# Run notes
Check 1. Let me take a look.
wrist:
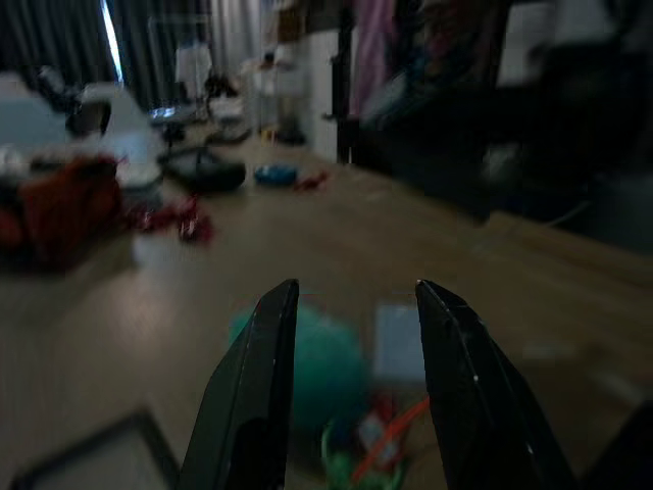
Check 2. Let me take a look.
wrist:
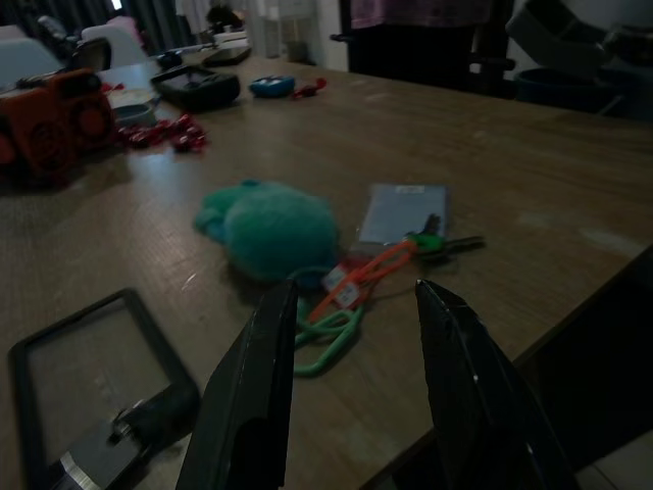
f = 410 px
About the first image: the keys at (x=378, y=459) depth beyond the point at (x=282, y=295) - 11.3 cm
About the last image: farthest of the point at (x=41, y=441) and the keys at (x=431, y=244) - the keys at (x=431, y=244)
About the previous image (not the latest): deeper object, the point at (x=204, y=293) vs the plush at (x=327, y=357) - the point at (x=204, y=293)
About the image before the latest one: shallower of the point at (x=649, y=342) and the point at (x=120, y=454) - the point at (x=120, y=454)
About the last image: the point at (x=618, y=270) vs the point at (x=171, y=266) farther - the point at (x=171, y=266)
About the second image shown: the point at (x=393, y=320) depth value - 21.3 cm
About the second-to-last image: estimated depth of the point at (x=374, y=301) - 35.5 cm
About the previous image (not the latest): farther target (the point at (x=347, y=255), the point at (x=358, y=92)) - the point at (x=358, y=92)
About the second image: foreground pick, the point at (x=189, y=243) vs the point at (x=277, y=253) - the point at (x=277, y=253)
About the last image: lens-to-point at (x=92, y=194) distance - 39.1 cm
